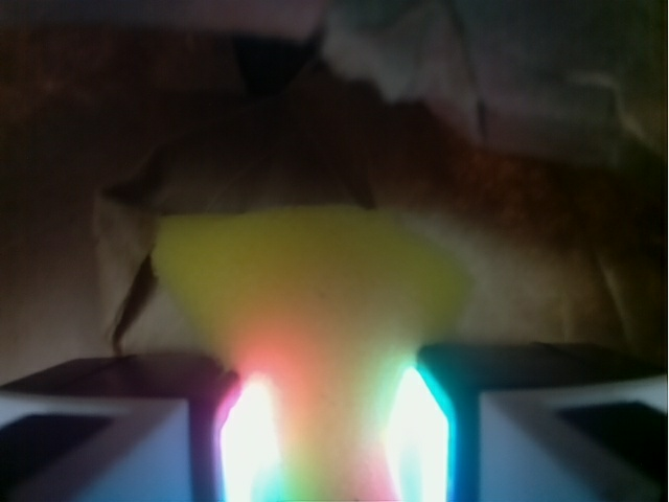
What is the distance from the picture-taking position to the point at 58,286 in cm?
7.8

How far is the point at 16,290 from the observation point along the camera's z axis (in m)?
0.08

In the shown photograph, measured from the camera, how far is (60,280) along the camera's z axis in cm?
7.8

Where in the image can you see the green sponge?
(304, 272)

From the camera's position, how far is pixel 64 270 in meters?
0.08
